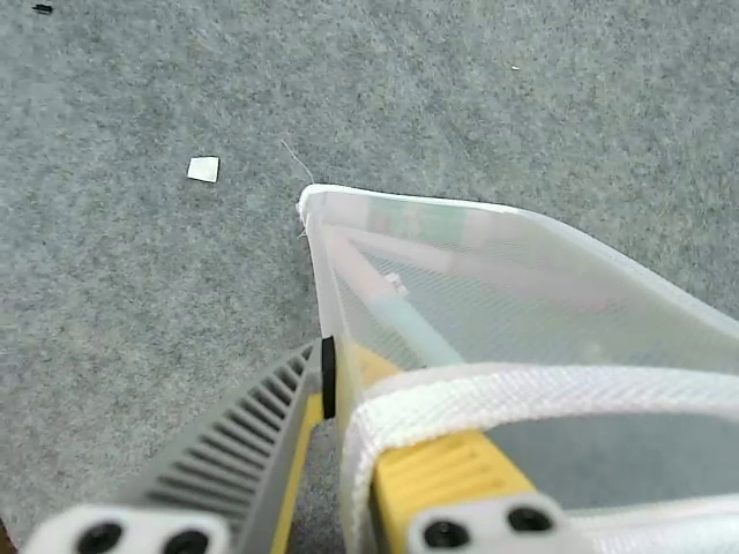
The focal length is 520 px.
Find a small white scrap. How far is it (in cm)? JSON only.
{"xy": [203, 167], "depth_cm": 26.8}
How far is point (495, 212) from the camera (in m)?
0.291
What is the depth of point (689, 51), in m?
0.317
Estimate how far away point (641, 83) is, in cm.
31.1
